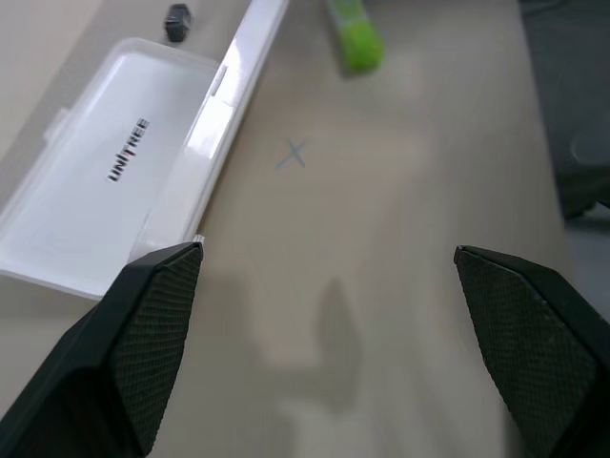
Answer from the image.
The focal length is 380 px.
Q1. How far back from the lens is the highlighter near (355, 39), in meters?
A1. 0.267m

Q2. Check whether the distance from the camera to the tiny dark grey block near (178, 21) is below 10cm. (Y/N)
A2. N

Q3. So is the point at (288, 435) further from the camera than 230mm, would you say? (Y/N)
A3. N

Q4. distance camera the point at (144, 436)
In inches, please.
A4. 2.6in

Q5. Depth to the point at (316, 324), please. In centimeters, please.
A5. 19.0cm

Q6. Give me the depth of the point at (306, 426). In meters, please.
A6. 0.169m

